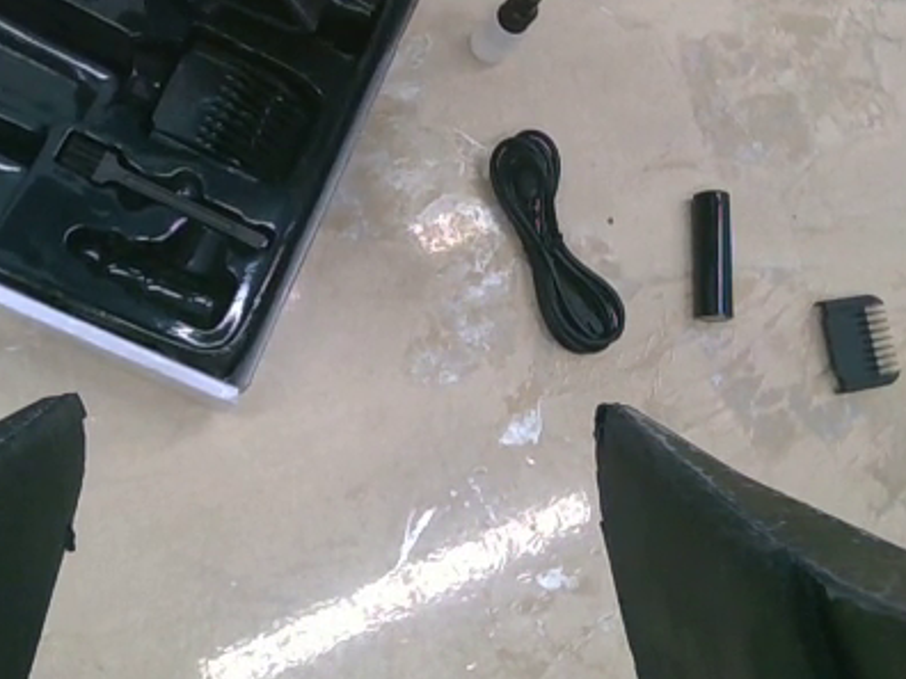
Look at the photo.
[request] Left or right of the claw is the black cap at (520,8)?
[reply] Right
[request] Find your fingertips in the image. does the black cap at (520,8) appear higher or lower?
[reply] Higher
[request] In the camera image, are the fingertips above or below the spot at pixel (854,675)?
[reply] Above
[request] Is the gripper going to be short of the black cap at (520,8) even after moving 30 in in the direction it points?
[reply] Nope
